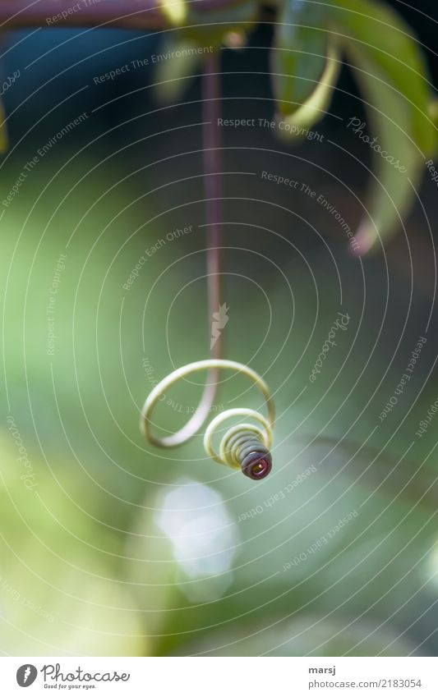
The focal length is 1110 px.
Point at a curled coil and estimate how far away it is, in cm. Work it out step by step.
Position in the image: (236, 437)
Edge pixels: (155, 385), (269, 449)
Span in pixels = √((269 − 155)² + (449 − 385)²) = 131 px
Actual span ≈ 2.4 cm
Depth = focal length × actual span / span in pixels = 1110 × 2.4 / 131 = 20.3 cm
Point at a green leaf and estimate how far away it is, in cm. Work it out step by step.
Position in the image: (388, 157)
Edge pixels: (383, 73), (388, 236)
Span in pixels = √((388 − 383)² + (236 − 73)²) = 163 px
Actual span ≈ 2.9 cm
Depth = focal length × actual span / span in pixels = 1110 × 2.9 / 163 = 19.7 cm
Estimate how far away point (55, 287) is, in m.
0.223
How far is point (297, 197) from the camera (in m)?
0.222
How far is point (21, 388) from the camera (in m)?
0.222
